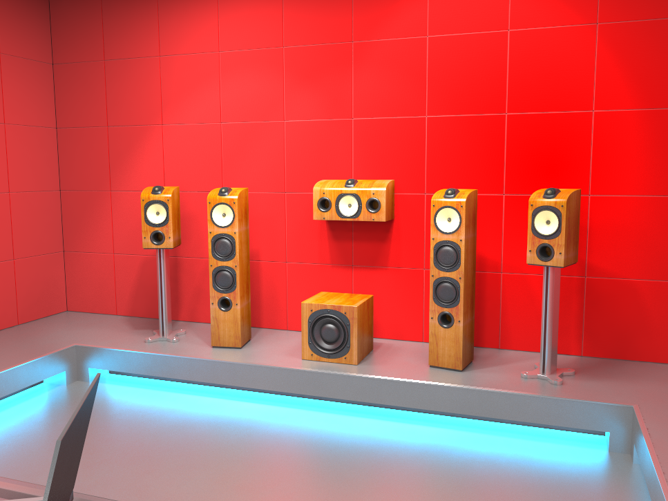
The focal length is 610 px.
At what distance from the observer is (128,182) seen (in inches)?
188

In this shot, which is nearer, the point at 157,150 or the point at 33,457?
the point at 33,457

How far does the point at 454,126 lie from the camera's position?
12.8 ft

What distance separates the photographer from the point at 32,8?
184 inches

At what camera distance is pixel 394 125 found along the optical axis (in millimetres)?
4023

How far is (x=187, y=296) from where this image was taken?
15.5ft

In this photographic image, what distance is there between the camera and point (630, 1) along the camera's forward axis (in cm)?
348

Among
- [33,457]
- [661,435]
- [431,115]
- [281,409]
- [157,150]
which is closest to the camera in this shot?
[661,435]

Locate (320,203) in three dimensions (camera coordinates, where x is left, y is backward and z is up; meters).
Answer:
(0.09, -4.02, 0.31)

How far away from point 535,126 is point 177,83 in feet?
8.41

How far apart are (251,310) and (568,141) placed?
246 cm

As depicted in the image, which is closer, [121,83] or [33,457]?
[33,457]

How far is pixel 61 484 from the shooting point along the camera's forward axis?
1.12 meters

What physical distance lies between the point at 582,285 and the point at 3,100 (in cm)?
420

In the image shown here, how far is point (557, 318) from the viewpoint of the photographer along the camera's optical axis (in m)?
3.43

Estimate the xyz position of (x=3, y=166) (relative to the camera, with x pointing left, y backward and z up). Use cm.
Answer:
(241, -448, 61)

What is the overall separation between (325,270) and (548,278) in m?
1.57

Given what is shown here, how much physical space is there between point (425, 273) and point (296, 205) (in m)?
1.02

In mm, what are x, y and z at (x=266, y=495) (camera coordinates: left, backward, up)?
(292, -2679, -1066)

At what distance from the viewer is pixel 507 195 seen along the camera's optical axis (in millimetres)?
3838

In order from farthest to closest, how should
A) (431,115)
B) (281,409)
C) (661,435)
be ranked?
(431,115), (281,409), (661,435)

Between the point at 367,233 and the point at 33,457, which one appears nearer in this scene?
the point at 33,457

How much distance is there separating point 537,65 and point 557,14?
30 cm
